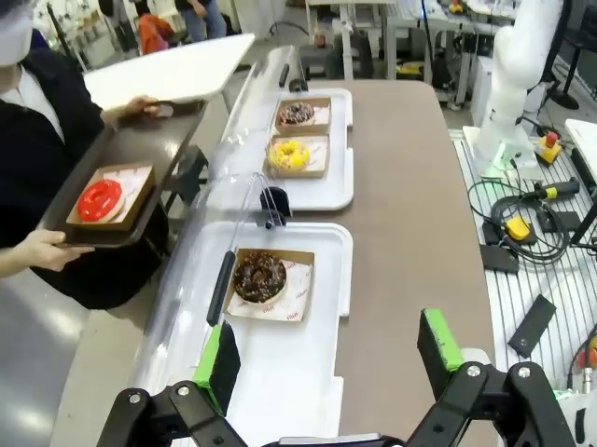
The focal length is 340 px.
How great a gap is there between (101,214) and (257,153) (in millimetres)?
288

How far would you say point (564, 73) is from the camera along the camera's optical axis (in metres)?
2.362

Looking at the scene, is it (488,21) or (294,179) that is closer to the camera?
(294,179)

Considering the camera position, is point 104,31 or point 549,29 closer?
point 549,29

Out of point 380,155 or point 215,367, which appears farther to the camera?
point 380,155

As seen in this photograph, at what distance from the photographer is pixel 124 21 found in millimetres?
3311

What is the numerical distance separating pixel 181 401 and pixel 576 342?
835 millimetres

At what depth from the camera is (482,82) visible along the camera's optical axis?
1.827 metres

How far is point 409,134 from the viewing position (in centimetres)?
79.5

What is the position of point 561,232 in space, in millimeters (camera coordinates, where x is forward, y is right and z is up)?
(692, 689, -13)

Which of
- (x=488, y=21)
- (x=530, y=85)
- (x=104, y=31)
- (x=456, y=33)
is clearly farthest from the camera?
(x=104, y=31)

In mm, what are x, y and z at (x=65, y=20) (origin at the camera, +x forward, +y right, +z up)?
(3050, -3031, 2721)

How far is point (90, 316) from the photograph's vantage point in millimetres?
1649

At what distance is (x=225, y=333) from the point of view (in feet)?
0.444

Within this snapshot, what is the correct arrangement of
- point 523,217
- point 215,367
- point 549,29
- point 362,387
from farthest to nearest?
point 523,217, point 549,29, point 362,387, point 215,367

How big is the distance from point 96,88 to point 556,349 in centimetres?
200.2

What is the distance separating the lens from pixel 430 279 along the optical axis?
21.80 inches

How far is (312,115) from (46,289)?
2.088 meters

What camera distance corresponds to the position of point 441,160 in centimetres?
72.7

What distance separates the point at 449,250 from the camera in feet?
1.911

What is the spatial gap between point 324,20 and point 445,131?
7.931 ft

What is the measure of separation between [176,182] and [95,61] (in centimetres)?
374.6

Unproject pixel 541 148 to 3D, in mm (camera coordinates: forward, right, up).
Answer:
(852, 772, 250)
